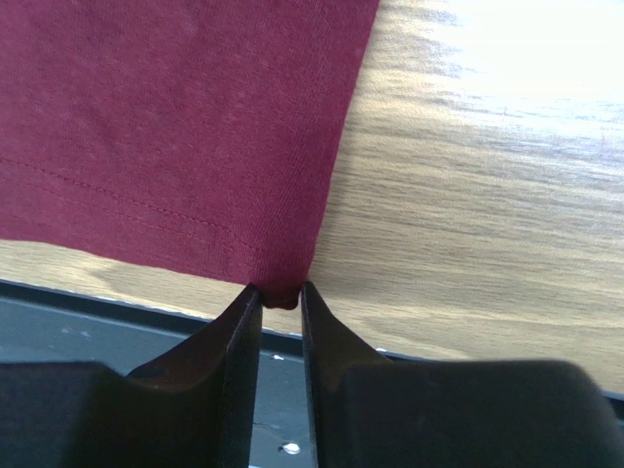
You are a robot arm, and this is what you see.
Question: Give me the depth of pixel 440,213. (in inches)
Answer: Its depth is about 5 inches.

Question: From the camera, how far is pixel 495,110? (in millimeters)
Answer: 102 millimeters or so.

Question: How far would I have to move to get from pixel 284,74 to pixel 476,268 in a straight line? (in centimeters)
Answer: Looks like 8 centimeters.

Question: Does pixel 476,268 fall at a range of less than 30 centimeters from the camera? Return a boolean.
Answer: true

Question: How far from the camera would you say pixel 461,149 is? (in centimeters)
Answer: Estimated at 11 centimeters.

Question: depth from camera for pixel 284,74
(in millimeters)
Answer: Around 100 millimeters.

